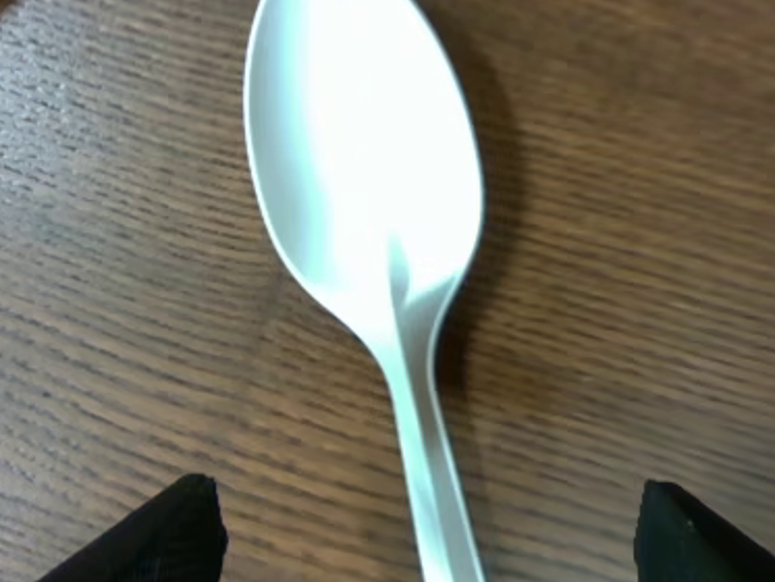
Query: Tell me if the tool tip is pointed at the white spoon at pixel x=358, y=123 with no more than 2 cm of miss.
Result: no
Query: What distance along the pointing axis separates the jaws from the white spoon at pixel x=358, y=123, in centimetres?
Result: 4.0 cm more.
